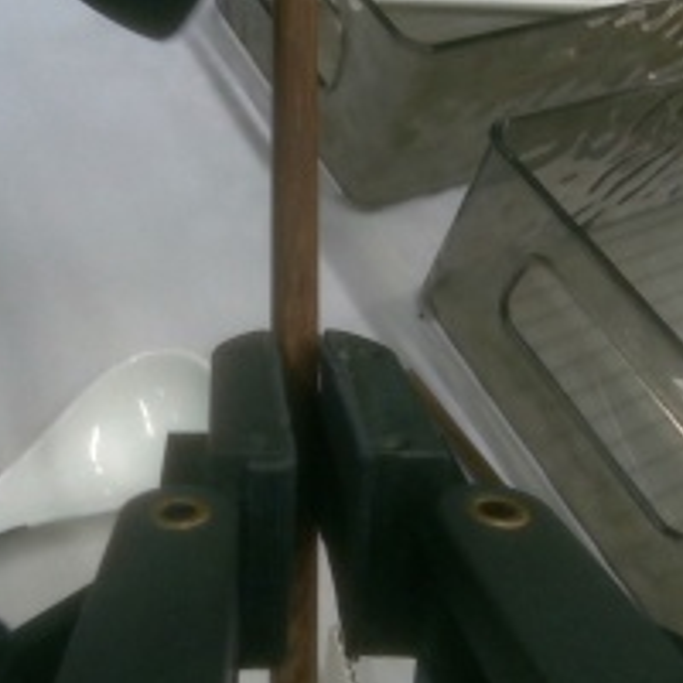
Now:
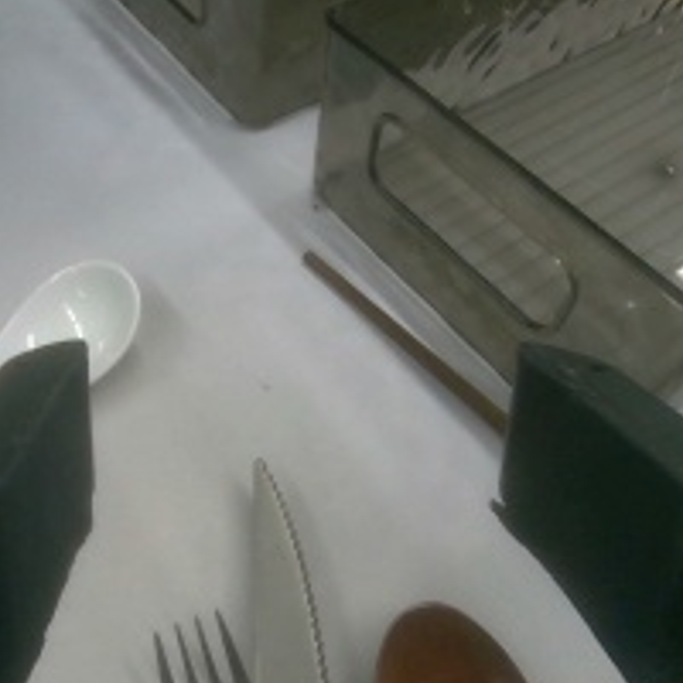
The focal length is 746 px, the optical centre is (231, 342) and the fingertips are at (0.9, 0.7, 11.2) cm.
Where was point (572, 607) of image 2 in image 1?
out of view
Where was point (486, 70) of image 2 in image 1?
[628, 192]
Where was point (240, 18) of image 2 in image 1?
[379, 97]
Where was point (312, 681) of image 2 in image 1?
out of view
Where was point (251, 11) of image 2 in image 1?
[393, 94]
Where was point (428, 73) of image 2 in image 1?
[574, 191]
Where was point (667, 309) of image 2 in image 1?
out of view
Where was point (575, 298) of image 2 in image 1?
out of view
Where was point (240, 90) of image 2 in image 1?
[359, 167]
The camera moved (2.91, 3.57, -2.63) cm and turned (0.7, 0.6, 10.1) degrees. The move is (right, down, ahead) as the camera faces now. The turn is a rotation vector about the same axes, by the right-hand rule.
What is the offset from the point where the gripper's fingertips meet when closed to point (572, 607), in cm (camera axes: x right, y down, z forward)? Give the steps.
Match in image 1: out of view, so can't triangulate
Depth by eye ≈ 20.7 cm
Right of the camera = (x - centre x) · depth / focal length = (572 - 231) · 20.7 / 746 = 9.5 cm
Down from the camera = (y - centre y) · depth / focal length = (607 - 342) · 20.7 / 746 = 7.4 cm
From the fingertips = (right, down, depth) - fingertips = (9.5, 7.4, 20.7) - (0.9, 0.7, 11.2) = (8.6, 6.7, 9.5) cm
Between the fingers? no
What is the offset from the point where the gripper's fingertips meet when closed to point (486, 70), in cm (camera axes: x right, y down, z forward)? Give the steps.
Match in image 1: (628, 192)
Lens distortion: small
Without the rotation = (628, 192) rotated by (-0.7, -0.6, -10.1) degrees = (586, 136)
Shift in x = 586 - 486 = 100 px
Pixels from centre = 586 - 231 = 355 px
Depth = (focal length · move right - pixels from centre · move ahead) / shift = (746 · 2.91 - 355 · (-2.63)) / 100 = (2170.86 - (-933.65)) / 100 = 3104.51 / 100 = 31.0 cm
Right of the camera = (x - centre x) · depth / focal length = (486 - 231) · 31.0 / 746 = 10.6 cm
Down from the camera = (y - centre y) · depth / focal length = (70 - 342) · 31.0 / 746 = -11.3 cm
From the fingertips = (right, down, depth) - fingertips = (10.6, -11.3, 31.0) - (0.9, 0.7, 11.2) = (9.7, -12.0, 19.8) cm
Between the fingers? no
